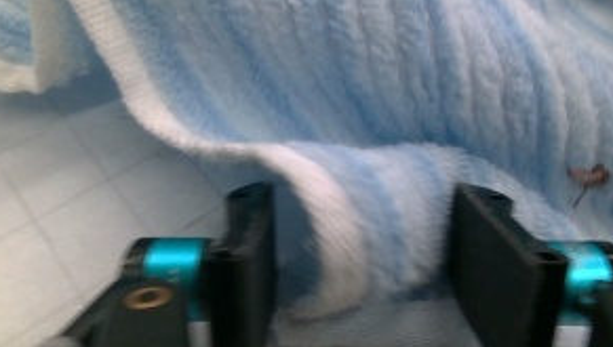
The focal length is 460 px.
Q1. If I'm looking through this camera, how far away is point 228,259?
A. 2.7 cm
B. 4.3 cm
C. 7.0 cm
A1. C

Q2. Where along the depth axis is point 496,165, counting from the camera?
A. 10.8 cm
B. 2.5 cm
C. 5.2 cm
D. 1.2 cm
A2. A

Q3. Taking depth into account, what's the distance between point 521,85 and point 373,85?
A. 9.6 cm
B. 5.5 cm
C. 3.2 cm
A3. C

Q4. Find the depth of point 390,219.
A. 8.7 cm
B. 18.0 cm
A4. A

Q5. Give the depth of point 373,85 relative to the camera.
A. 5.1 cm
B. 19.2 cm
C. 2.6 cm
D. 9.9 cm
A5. D

